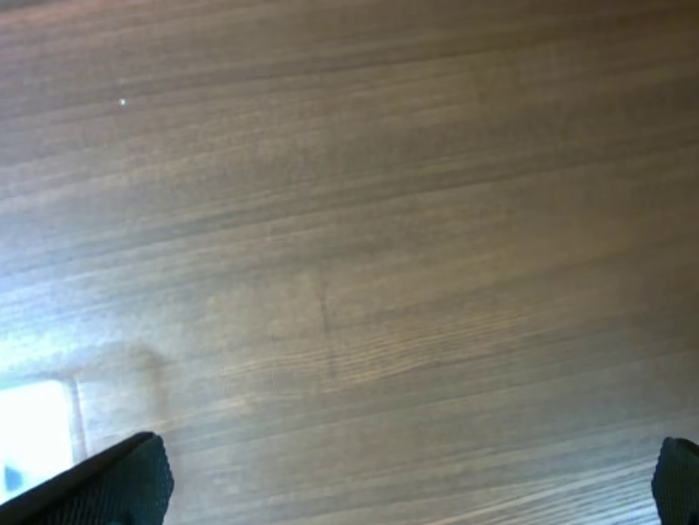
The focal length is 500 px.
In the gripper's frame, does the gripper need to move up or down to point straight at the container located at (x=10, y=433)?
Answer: The gripper should go down.
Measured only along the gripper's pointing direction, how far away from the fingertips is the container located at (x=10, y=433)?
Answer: Looks like 0.229 meters.
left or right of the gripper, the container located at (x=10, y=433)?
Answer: My answer: left.
